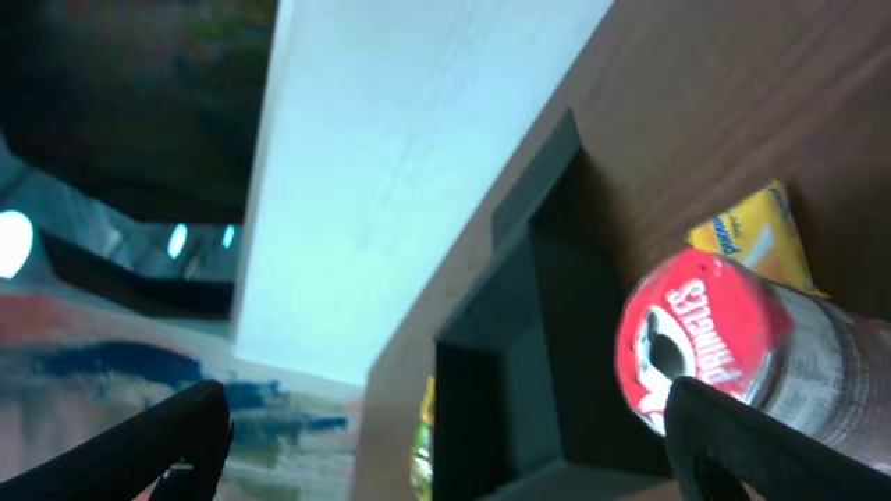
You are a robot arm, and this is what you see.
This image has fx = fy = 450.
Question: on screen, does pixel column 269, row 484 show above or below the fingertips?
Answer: Pixel column 269, row 484 appears below the fingertips in the camera image.

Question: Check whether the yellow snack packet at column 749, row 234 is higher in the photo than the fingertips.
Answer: Yes.

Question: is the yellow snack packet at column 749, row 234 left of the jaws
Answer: no

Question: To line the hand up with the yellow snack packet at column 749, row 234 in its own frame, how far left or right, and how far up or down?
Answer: Shift 16.5 cm to the right and 2.2 cm down.

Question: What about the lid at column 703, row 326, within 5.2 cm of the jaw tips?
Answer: no

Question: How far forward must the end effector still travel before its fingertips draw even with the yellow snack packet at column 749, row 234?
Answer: About 15.2 cm along the axis.

